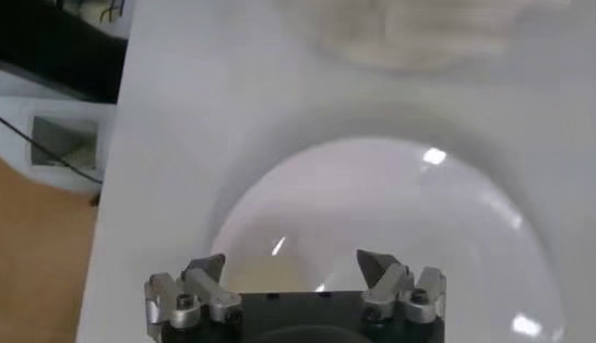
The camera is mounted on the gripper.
### Range to the cream baozi at pixel (x=259, y=276)?
[A] 4.4 centimetres
[B] 32.3 centimetres
[C] 8.6 centimetres
[D] 16.6 centimetres
B

### Say the depth of the spot at (x=210, y=131).
[A] 70.1 centimetres
[B] 18.3 centimetres
[C] 35.8 centimetres
[D] 9.3 centimetres
C

### Any idea how far the plate at pixel (x=422, y=227) is from the cream baozi at pixel (x=259, y=276)?
[A] 8.8 centimetres
[B] 52.6 centimetres
[C] 29.0 centimetres
[D] 16.0 centimetres
D

### Work out how far the spot at (x=433, y=125) is from the camera's viewpoint.
[A] 24.0 centimetres
[B] 36.6 centimetres
B

### Report the depth value at the plate at pixel (x=422, y=227).
[A] 133.1 centimetres
[B] 262.7 centimetres
[C] 67.5 centimetres
[D] 34.2 centimetres
D

### Work out how far the spot at (x=522, y=131) is from the camera's viewpoint.
[A] 74.9 centimetres
[B] 36.7 centimetres
[C] 107.0 centimetres
[D] 52.4 centimetres
B

